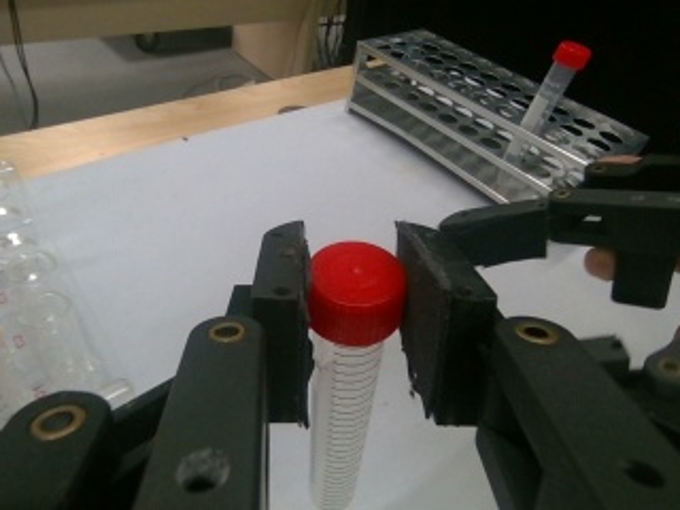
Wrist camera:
Relative to the camera, the point at (100, 98) sits at a depth of 1.696 m.
Relative to the camera, the red-capped tube at (347, 362) sits at a depth of 0.107 m.
Relative to the camera, the point at (430, 105) sits at a depth of 0.442 m.
Relative to the camera, the point at (477, 243) sits at a depth of 0.189 m.
Relative to the camera, the point at (404, 404) sits at a depth of 0.256 m.
Relative to the camera, the point at (88, 462) sits at a depth of 0.052 m.
The point at (649, 256) is at a depth of 0.176 m.
